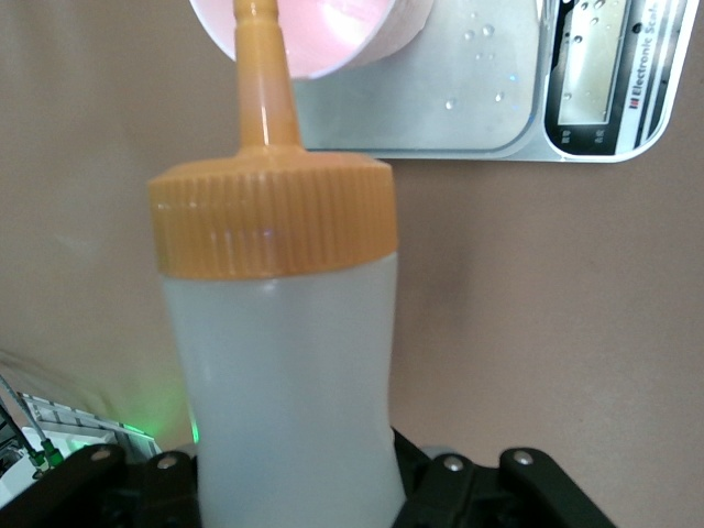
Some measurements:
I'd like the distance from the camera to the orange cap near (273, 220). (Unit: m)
0.076 m

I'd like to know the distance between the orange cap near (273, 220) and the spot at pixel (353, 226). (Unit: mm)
15 mm

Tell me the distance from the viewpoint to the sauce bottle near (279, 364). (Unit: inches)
3.3 in

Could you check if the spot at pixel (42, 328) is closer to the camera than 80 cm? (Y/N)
Y

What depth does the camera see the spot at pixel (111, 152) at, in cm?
33.0 cm

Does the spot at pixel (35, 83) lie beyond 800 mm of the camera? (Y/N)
N

